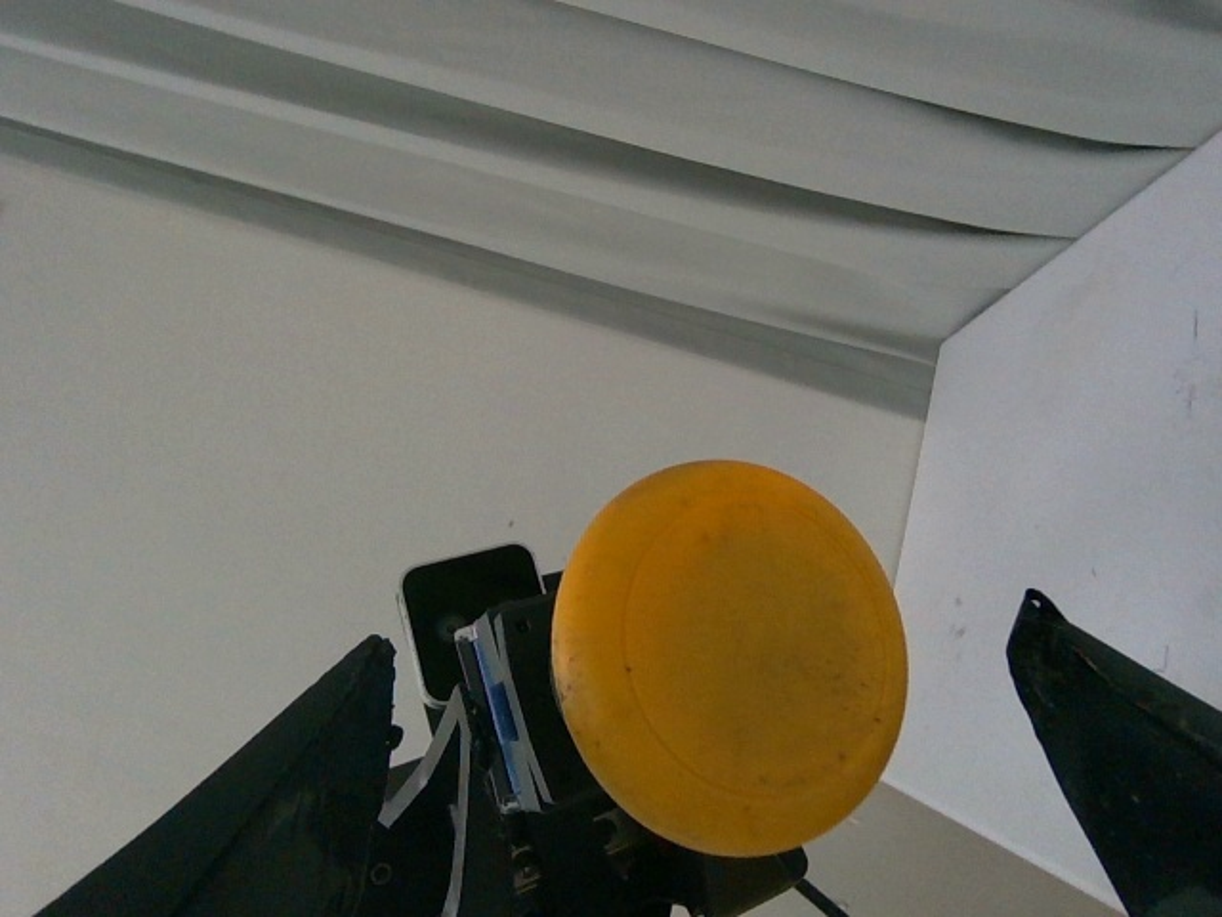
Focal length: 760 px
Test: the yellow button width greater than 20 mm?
Yep

